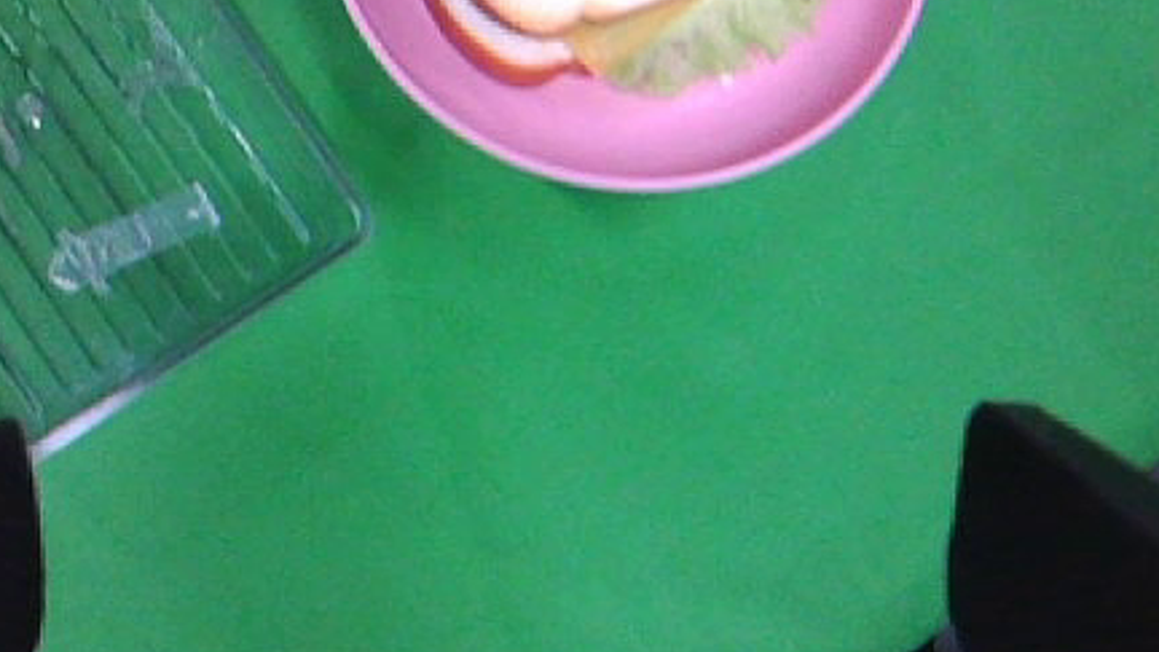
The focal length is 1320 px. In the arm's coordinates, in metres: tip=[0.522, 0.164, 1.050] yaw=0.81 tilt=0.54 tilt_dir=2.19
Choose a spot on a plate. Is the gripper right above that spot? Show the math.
Plate: pixel (586, 132)
Spot straight below the gripper: (357, 410)
Gap right in the picture ≈ 0.073 m
Gap up in the picture ≈ 0.093 m
Picture right, in the arm's axes = (cos(yaw), sin(yaw)) = (cos(0.81), sin(0.81)) = (0.689, 0.724)
Picture up, in the arm's axes = (-sin(yaw), cos(yaw)) = (-0.724, 0.689)
Move = gap right × picture right + gap up × picture up = 0.073 × (0.689, 0.724) + 0.093 × (-0.724, 0.689) = (-0.017, 0.117) m
Goal = tip + move = (0.522, 0.164) + (-0.017, 0.117) = (0.505, 0.281) m
Distance to move = √((-0.017)² + 0.117²) = 0.118 m
Lined up (within 0.02 m)? 0.118 ≥ 0.02, so no
